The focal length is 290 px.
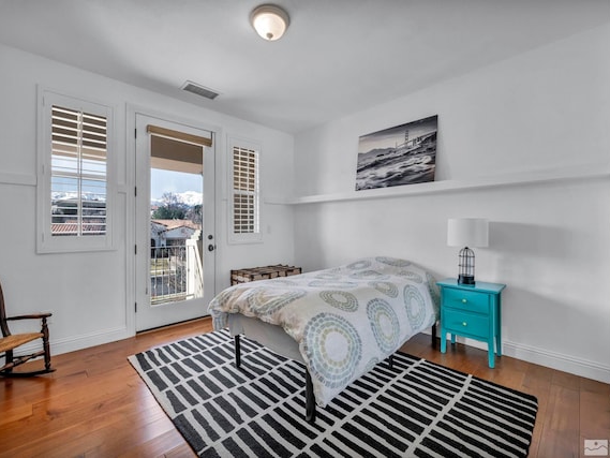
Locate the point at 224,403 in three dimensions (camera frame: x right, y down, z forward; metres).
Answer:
(-0.53, 1.15, 1.92)

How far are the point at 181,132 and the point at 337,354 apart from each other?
306 cm

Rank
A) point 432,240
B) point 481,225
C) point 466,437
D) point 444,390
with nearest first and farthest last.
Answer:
1. point 466,437
2. point 444,390
3. point 481,225
4. point 432,240

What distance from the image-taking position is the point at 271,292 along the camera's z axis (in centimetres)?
217

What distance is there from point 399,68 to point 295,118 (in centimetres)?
163

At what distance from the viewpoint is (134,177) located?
10.2 ft

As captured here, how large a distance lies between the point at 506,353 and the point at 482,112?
224cm

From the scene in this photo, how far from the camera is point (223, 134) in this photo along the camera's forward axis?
386cm

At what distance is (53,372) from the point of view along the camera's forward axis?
7.73 feet

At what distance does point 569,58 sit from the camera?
2.32 meters

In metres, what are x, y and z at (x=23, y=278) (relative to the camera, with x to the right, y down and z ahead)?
(-2.42, 0.42, 2.52)

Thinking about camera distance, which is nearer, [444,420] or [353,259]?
[444,420]

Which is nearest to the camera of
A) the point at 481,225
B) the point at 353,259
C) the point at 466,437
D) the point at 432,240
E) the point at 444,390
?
the point at 466,437

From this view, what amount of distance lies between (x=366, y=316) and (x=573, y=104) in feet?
7.75

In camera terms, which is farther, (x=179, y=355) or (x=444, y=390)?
(x=179, y=355)

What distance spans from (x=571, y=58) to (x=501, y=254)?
1.66 meters

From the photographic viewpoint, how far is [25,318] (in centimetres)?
229

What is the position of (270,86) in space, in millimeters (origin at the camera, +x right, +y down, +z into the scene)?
(-364, -1518, 3112)

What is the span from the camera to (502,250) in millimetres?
2638

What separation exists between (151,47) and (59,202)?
1605 millimetres

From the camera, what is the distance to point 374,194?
3415 mm

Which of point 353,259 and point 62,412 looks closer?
point 62,412

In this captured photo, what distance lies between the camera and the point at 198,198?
12.0 ft
